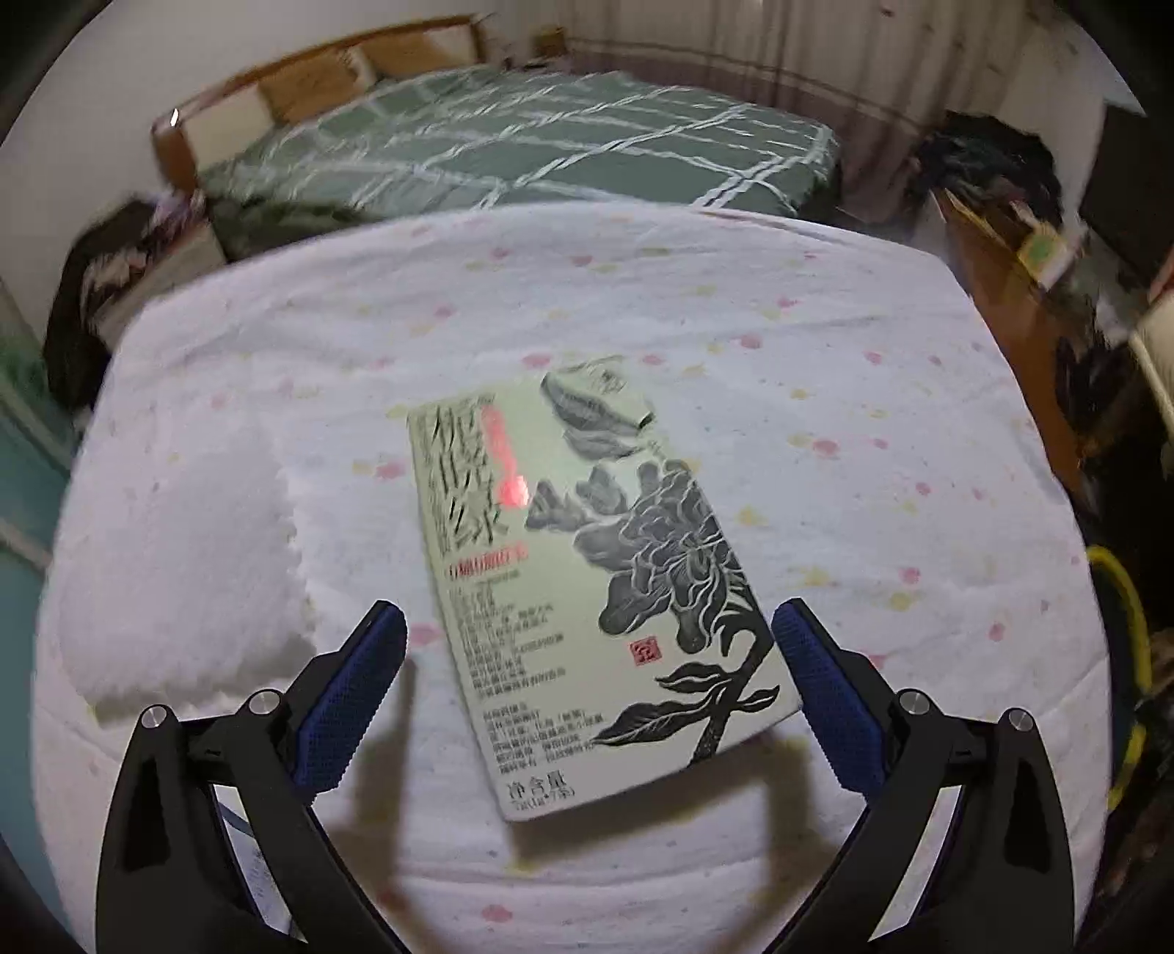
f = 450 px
The z-distance from the camera to the pale green flat box seen at (588, 580) is 10 centimeters.
The Euclidean distance from the pale green flat box seen at (588, 580) to the green bed seen at (514, 155) measures 99 centimeters.
Side to side, the width of the pale green flat box seen at (588, 580) is about 7 centimeters.
The nearer to the camera, of the green bed seen at (514, 155) and the dotted white cloth seen at (844, 441), is the dotted white cloth.
